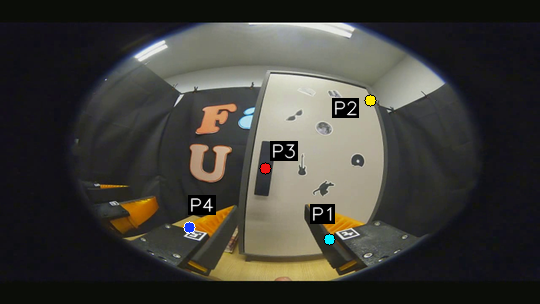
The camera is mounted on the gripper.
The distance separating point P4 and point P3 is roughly 23 centimetres.
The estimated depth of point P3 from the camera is 30 centimetres.
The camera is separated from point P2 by 35 centimetres.
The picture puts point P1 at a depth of 7 centimetres.
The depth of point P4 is 8 centimetres.
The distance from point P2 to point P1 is 51 centimetres.
